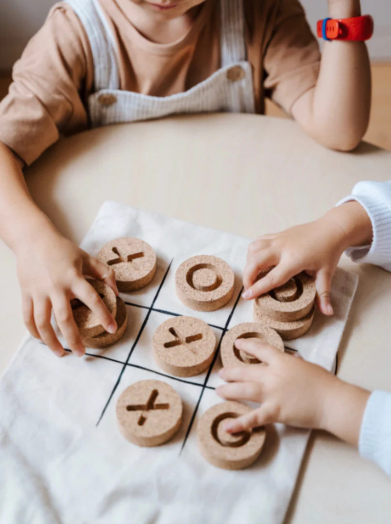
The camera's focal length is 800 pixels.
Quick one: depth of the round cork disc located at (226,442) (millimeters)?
531
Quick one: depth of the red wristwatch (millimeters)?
693
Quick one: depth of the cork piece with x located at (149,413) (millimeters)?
544
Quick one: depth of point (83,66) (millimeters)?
704
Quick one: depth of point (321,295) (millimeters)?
602
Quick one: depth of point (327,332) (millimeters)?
595
